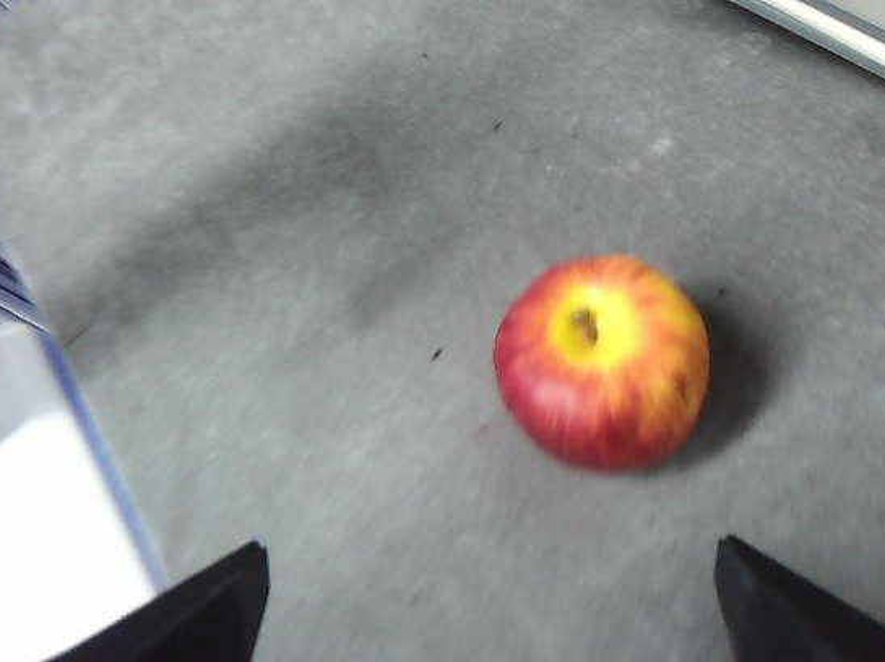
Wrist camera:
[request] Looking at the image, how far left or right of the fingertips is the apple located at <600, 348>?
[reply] Right: 1.3 inches
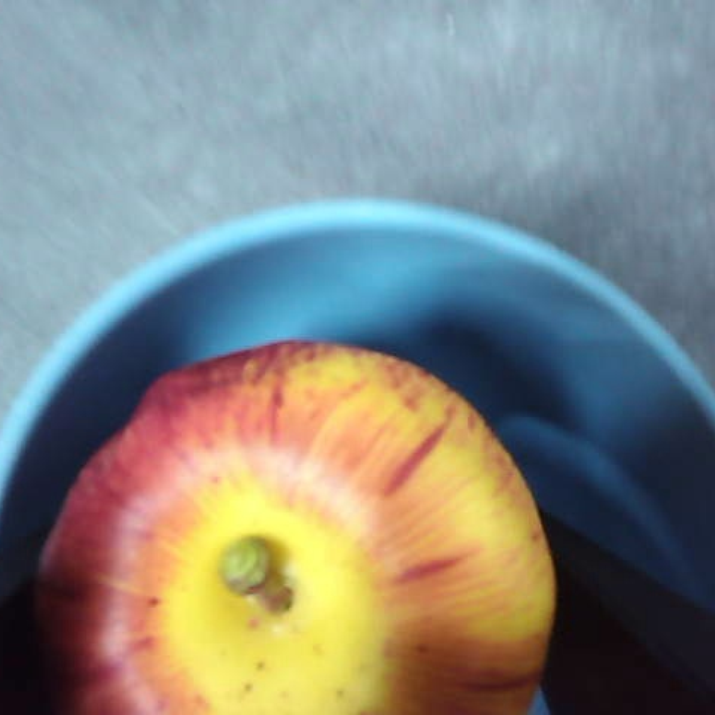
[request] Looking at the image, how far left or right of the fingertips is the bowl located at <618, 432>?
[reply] Right: 2.1 inches
